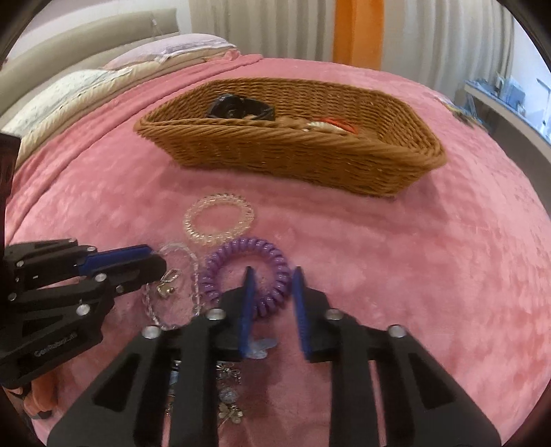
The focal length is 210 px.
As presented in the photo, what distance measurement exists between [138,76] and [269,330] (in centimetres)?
89.1

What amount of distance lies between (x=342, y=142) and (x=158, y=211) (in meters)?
0.16

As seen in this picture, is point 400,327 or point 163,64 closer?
point 400,327

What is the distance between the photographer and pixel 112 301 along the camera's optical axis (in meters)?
0.08

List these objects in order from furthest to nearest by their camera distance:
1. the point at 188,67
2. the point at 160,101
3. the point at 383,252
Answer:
the point at 188,67, the point at 160,101, the point at 383,252

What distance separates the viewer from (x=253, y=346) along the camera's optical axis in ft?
0.32

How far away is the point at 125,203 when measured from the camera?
0.18 m

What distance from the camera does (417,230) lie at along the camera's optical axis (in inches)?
5.75

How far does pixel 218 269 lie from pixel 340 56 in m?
1.97

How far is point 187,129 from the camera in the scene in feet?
0.46

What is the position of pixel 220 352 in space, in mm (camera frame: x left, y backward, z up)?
(19, -64, -46)

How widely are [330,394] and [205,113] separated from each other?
0.33 meters

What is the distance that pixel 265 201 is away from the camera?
0.17 meters

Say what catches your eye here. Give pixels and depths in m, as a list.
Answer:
- basket (293, 154): 0.156 m

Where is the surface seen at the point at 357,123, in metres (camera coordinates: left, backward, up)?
(-0.113, -0.250, 0.136)

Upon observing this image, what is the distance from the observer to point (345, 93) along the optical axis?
9.32 inches

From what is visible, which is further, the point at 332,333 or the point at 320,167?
the point at 320,167

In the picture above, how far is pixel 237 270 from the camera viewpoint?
13.0 centimetres
